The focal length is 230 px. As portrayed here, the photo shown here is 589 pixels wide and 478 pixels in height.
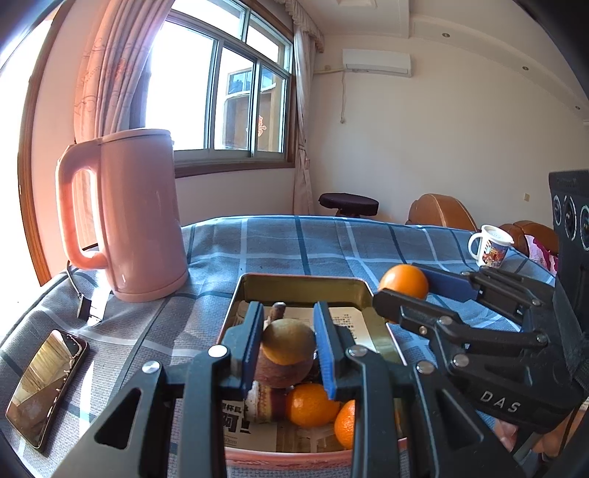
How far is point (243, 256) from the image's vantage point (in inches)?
14.83

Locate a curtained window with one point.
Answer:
[228, 85]

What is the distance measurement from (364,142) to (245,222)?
232.3 cm

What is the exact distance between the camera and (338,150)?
92.64 inches

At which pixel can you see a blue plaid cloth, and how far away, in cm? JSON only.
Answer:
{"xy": [368, 239], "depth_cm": 43.4}

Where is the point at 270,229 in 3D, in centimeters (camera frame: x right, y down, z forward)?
(-3.3, -4.2, 41.9)

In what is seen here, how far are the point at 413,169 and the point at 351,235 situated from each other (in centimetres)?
223.5

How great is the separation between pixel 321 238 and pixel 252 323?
13.29 inches

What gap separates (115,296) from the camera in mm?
257

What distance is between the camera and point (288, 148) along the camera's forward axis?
2.203 m

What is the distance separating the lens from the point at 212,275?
335mm

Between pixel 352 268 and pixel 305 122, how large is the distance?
2.240 meters

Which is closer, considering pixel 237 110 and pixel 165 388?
pixel 165 388

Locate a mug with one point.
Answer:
(491, 250)

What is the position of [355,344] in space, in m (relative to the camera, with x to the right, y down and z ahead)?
(0.028, 0.039, 0.086)

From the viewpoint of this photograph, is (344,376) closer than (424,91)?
Yes

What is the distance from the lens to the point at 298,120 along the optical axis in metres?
2.094

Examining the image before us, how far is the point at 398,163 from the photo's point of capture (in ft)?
6.981

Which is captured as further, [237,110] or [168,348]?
[237,110]

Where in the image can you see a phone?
(46,386)

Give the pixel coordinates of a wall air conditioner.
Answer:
(377, 63)

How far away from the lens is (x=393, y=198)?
7.496 ft

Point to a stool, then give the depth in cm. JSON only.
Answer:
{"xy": [348, 204], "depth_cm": 200.3}
